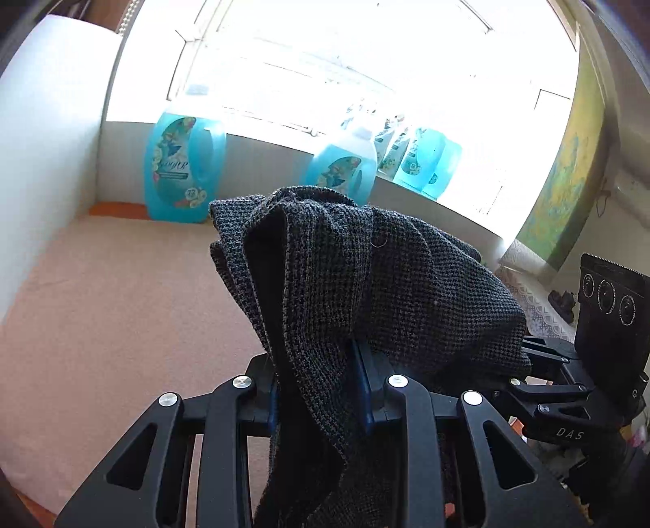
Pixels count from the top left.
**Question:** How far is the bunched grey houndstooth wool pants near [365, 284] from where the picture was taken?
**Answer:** About 0.106 meters

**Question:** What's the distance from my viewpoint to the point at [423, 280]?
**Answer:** About 0.107 meters

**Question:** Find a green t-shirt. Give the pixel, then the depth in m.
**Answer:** Not in the image

